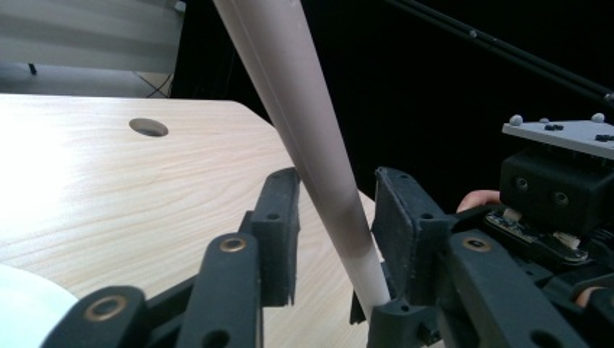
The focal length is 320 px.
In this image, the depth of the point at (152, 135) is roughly 432 mm.
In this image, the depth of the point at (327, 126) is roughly 81 mm.
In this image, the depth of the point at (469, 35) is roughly 993 mm.
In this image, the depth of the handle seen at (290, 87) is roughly 73 mm.
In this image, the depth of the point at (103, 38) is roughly 1412 mm.
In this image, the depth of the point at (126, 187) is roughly 325 mm.
